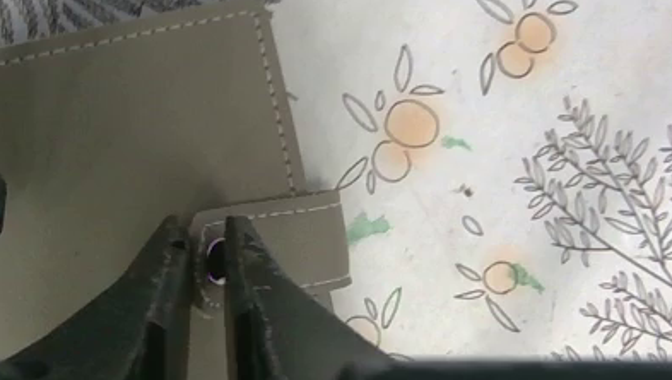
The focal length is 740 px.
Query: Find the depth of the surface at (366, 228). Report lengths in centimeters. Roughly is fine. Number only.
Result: 18
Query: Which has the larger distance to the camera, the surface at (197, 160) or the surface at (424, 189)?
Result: surface at (424, 189)
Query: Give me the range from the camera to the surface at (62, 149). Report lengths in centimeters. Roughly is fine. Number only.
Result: 14
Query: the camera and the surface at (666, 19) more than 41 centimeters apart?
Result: nope
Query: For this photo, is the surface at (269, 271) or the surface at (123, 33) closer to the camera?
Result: surface at (269, 271)
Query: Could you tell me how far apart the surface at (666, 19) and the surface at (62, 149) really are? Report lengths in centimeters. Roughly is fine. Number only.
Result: 15
